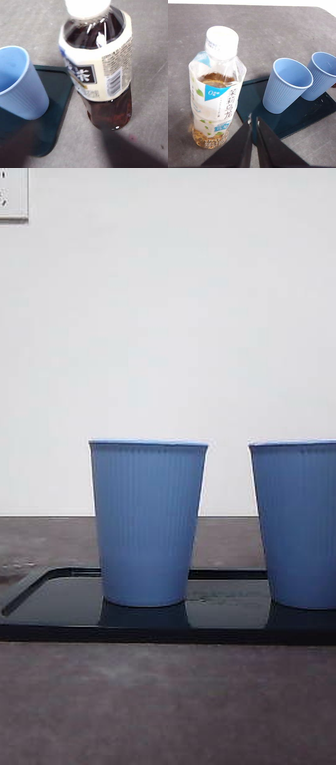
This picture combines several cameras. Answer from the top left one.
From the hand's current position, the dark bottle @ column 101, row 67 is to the right.
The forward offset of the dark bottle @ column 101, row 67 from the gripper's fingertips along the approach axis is 1.4 in.
